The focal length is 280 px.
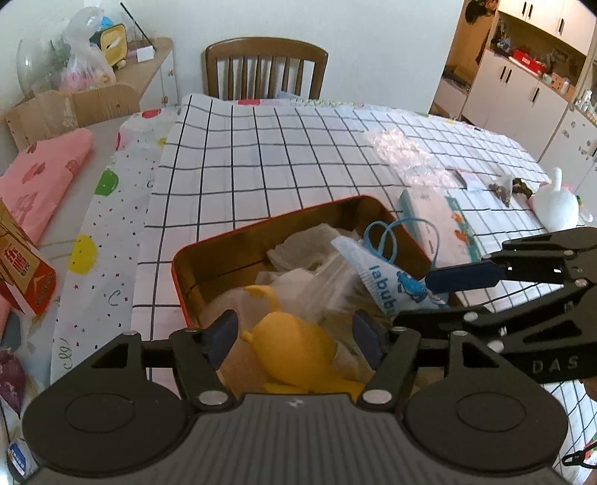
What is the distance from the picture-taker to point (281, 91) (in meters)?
0.970

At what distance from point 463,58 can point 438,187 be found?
122.27 inches

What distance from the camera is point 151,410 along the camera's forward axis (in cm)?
4.9

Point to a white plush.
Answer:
(555,205)

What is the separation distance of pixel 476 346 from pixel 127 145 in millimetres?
469

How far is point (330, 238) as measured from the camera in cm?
22.5

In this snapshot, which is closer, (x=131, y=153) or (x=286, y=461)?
(x=286, y=461)

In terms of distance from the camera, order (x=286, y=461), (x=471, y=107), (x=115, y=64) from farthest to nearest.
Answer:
(x=471, y=107) → (x=115, y=64) → (x=286, y=461)

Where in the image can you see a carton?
(22, 283)

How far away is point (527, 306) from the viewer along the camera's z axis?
0.088m

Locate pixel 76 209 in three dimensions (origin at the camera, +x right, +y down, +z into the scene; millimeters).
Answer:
(-282, -50, 275)

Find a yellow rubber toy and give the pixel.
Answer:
(291, 351)

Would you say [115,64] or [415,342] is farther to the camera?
[115,64]

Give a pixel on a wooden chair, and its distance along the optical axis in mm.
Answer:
(267,47), 824 mm

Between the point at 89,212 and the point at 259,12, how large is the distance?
987mm

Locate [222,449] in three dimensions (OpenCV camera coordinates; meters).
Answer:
(-0.014, 0.038, 0.041)

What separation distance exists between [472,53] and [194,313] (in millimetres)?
3377

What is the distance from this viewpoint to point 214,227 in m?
0.284

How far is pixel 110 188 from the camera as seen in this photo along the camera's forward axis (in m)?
0.302

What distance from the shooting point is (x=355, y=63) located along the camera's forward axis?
3.377 ft

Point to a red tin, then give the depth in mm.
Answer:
(261, 227), 214 mm

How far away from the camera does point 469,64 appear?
6.741 ft
